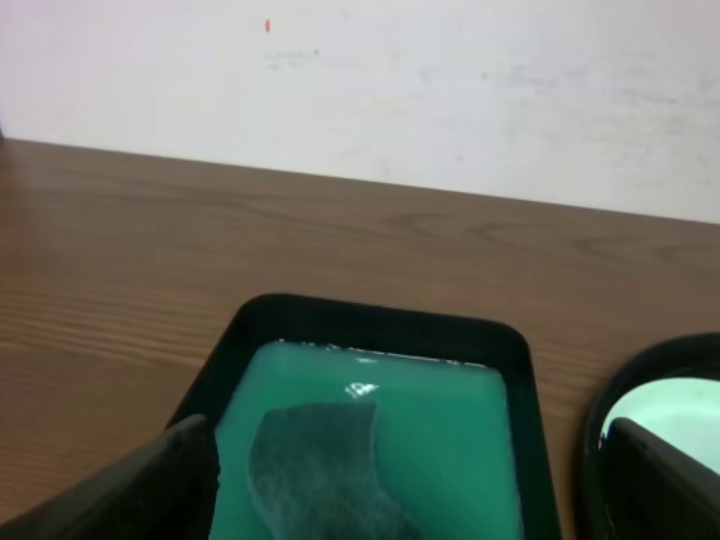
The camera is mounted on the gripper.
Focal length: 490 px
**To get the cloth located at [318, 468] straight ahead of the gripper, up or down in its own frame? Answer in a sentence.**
In the gripper frame, the vertical direction toward the cloth located at [318, 468] is down.

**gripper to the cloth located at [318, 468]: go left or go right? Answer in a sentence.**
To center on the cloth located at [318, 468], the arm must translate left.

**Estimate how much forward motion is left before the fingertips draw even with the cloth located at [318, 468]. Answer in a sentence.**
The along-axis distance from the fingertips to the cloth located at [318, 468] works out to 9.8 centimeters.

